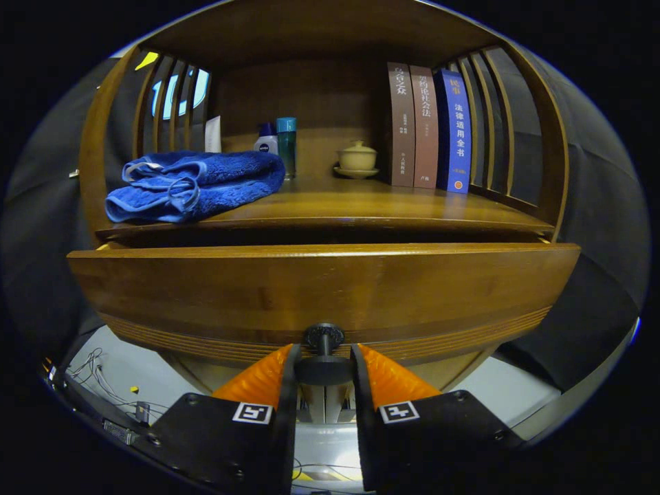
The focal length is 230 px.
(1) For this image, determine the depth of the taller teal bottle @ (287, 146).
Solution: It's 37.0cm away.
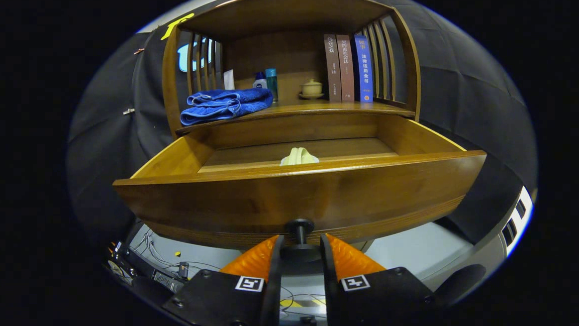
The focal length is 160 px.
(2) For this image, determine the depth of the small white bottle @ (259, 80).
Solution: It's 50.1cm away.
